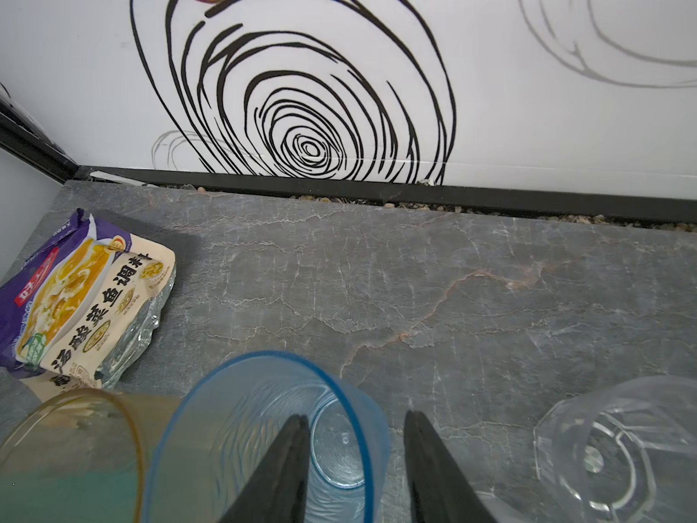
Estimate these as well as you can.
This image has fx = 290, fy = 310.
Which of pixel (647,142) and pixel (580,190) is at the front, depth-wise?
Pixel (647,142).
Is pixel (150,364) at less than 160mm from the camera?
No.
Depth reading at pixel (177,383)?
272mm.
Order pixel (401,505) and pixel (468,157) by distance to the camera: which is closest?
Pixel (401,505).
depth from camera for pixel (344,92)
258mm.
